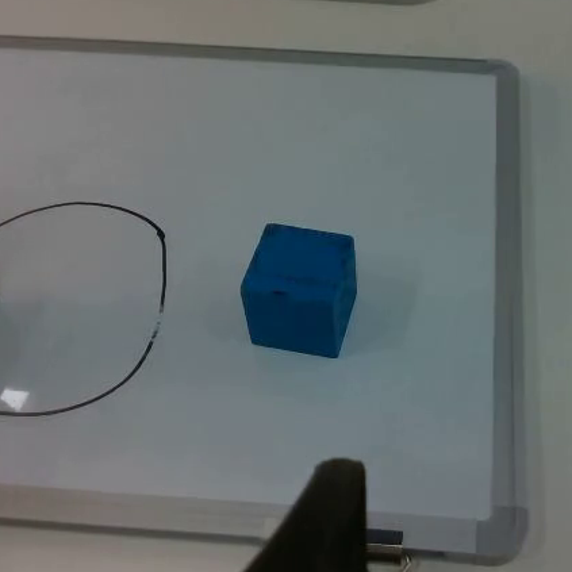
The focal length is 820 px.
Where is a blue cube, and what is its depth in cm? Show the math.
Pixel: (300, 290)
Edges: (288, 351), (309, 228)
Apparent span = √((309 - 288)² + (351 - 228)²) = 125 px
Physical span ≈ 7.0 cm
Depth = focal length · physical span / apparent span = 820 · 7.0 / 125 = 45.9 cm
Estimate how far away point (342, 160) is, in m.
0.567
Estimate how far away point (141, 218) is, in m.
0.532
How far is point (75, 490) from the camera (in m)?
0.412
